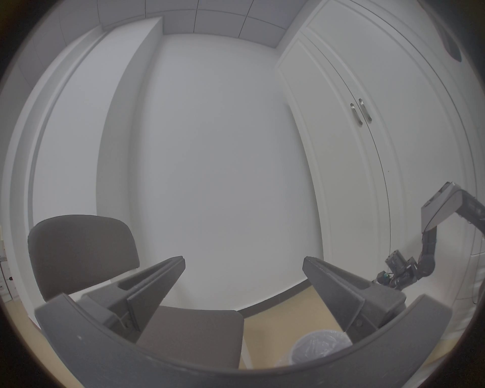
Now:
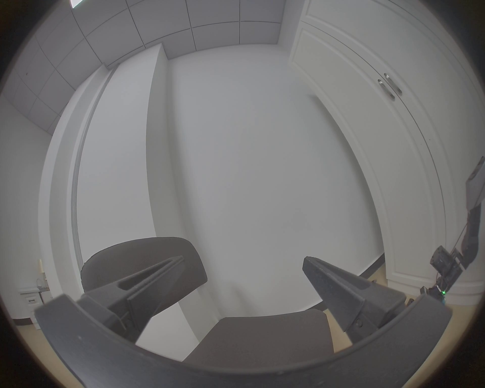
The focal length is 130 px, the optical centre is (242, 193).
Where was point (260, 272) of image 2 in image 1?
[198, 267]
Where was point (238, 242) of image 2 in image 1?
[179, 234]
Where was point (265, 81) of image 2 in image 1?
[247, 81]
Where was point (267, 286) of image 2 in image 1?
[204, 281]
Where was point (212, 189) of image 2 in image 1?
[163, 177]
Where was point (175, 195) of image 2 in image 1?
[125, 177]
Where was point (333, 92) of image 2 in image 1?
[305, 107]
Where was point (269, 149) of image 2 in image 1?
[228, 148]
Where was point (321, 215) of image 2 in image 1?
[266, 221]
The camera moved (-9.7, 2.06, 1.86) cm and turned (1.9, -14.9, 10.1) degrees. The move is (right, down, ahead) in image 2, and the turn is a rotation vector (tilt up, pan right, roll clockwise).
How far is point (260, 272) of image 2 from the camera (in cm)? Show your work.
Match in image 1: (198, 267)
Lens distortion: too large to triangulate
Estimated depth ≈ 65.0 cm
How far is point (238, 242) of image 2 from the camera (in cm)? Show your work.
Match in image 1: (179, 234)
Lens distortion: too large to triangulate
Estimated depth ≈ 68.3 cm
